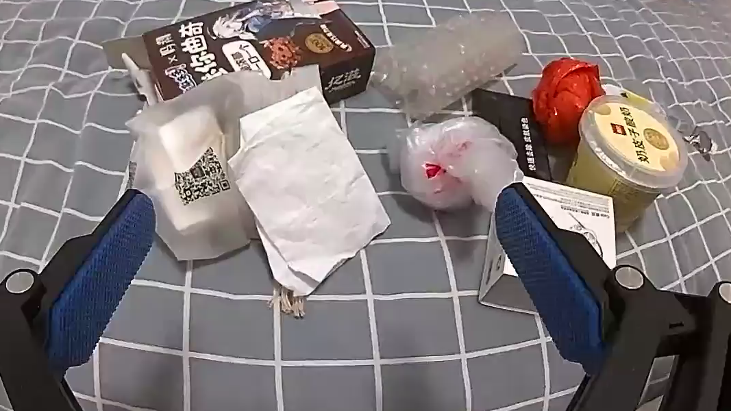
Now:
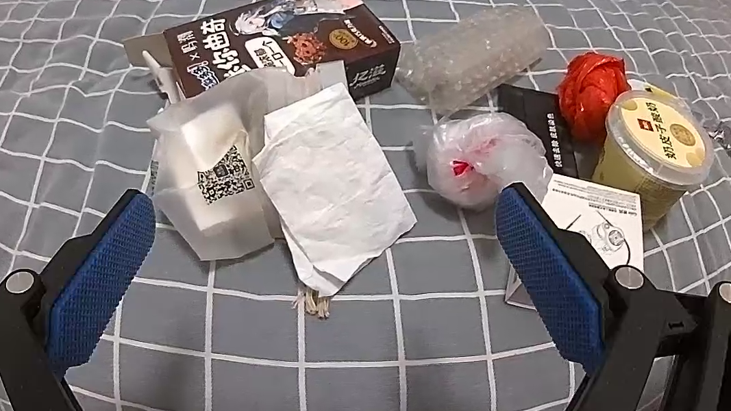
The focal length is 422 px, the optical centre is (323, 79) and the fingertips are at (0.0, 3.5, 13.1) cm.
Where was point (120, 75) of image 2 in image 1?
[99, 76]
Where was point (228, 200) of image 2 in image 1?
[204, 201]
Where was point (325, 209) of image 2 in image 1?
[300, 210]
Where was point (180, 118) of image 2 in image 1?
[158, 120]
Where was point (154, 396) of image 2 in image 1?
[135, 394]
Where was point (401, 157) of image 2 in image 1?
[375, 159]
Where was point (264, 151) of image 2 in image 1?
[239, 153]
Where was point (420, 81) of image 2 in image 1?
[396, 85]
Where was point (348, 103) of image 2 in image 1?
[322, 106]
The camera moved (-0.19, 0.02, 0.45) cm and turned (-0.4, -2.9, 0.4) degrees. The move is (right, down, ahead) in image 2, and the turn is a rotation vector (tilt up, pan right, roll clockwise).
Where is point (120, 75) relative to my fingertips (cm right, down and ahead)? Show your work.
Match in image 1: (99, 76)
Lens distortion: too large to triangulate
Estimated depth ≈ 32.1 cm
Right of the camera ≈ -16.8 cm
Down from the camera ≈ -0.4 cm
From the fingertips = (right, down, depth) - fingertips = (-16.8, -0.4, 32.1) - (0.0, 3.5, 13.1) = (-16.8, -3.9, 19.0) cm
Would the fingertips close on that exact spot? no
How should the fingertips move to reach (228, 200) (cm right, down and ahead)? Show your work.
Match in image 1: (204, 201)
Lens distortion: small
Without the rotation = (204, 201) rotated by (0.4, 2.9, -0.4) degrees = (228, 197)
Parallax in y = 197 - 200 = -3 px, too small to triangulate
Estimated depth ≈ 20.4 cm
Right of the camera ≈ -4.8 cm
Down from the camera ≈ 6.1 cm
From the fingertips = (right, down, depth) - fingertips = (-4.8, 6.1, 20.4) - (0.0, 3.5, 13.1) = (-4.8, 2.6, 7.3) cm
Would the fingertips close on that exact spot? no
